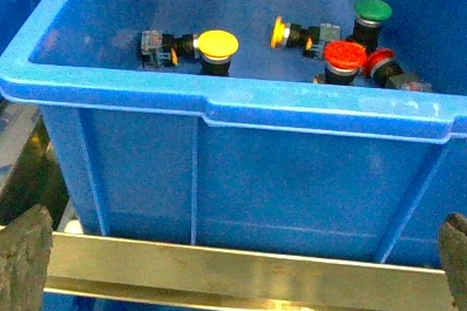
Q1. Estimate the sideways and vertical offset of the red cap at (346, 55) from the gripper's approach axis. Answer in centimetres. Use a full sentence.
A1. Move the gripper 14.9 cm to the right and 11.5 cm down.

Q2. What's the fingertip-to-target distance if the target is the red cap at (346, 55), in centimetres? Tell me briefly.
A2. About 42.0 cm from the red cap at (346, 55).

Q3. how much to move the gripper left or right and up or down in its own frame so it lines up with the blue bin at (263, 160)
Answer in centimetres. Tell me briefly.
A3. Shift 3.1 cm to the right and 8.6 cm down.

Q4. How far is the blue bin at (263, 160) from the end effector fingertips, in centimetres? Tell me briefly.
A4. 17.2 cm in a straight line.

